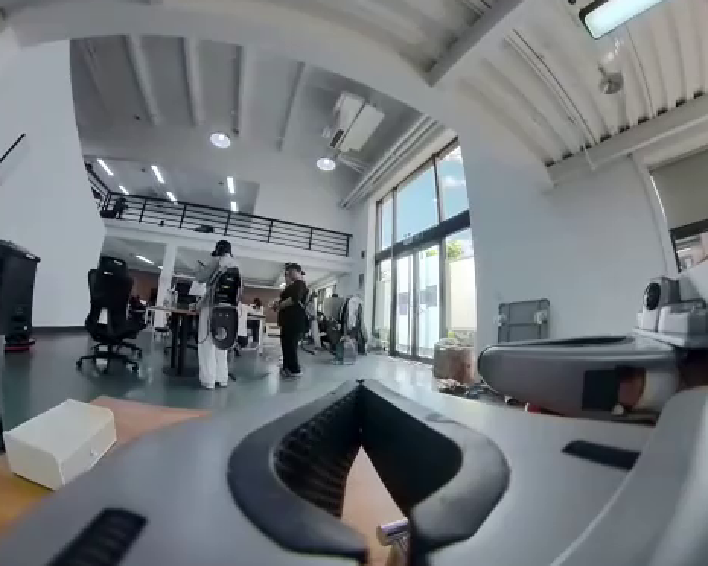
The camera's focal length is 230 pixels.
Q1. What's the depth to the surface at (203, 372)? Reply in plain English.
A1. It's 2.04m away.

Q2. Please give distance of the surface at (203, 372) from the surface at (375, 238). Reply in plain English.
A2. ~5.74m

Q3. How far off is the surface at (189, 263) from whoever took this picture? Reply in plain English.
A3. 6.41m or so.

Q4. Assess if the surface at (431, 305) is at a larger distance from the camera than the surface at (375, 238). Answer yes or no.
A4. no

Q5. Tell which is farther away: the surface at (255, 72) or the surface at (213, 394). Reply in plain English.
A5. the surface at (255, 72)

